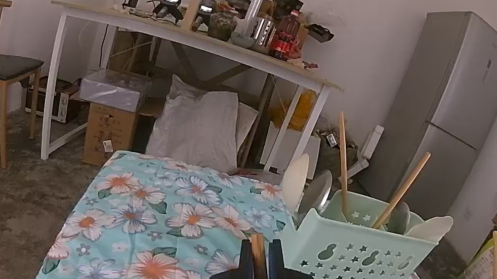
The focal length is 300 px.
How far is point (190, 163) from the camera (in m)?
1.62
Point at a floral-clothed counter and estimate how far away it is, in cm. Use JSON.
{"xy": [121, 256], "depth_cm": 29.8}
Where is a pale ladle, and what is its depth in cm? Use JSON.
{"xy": [294, 177], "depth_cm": 29.8}
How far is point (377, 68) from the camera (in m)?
2.23
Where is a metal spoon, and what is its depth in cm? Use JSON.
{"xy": [321, 189], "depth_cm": 28.8}
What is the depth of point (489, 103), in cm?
174.4
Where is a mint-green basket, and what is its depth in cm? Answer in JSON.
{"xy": [353, 256], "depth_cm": 30.4}
